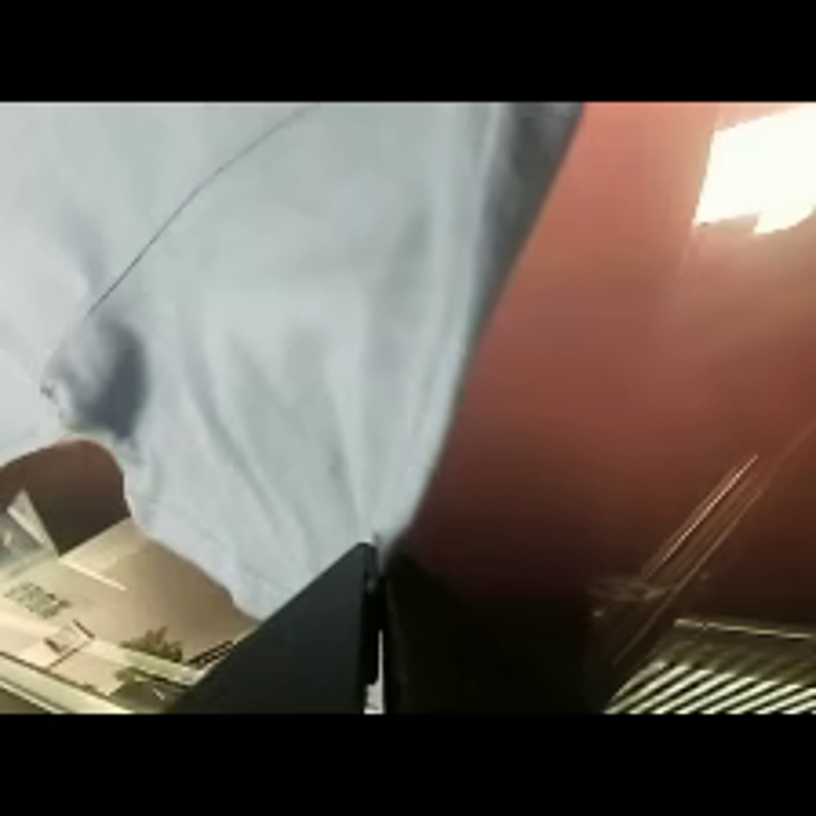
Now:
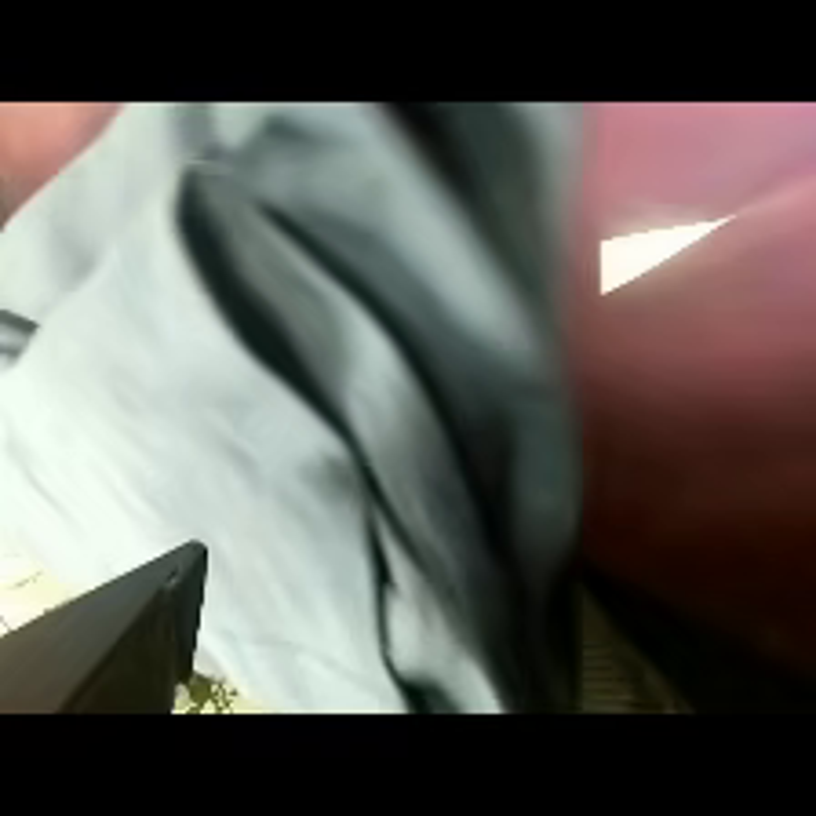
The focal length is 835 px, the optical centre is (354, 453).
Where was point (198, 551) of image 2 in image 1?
on the gripper
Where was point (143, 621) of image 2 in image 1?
on the gripper
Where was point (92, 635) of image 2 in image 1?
on the gripper
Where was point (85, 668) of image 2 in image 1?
on the gripper
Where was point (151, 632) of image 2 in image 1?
on the gripper
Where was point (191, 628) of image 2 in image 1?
on the gripper
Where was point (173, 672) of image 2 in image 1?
on the gripper
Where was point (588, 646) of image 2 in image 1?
on the gripper
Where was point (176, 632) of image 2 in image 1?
on the gripper
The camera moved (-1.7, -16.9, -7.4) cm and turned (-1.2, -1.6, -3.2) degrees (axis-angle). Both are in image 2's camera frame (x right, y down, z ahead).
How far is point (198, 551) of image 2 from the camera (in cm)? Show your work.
Match in image 1: it moves with the camera, so can't triangulate
Estimated depth ≈ 15.9 cm
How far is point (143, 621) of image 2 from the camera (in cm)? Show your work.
Match in image 1: it moves with the camera, so can't triangulate
Estimated depth ≈ 12.9 cm
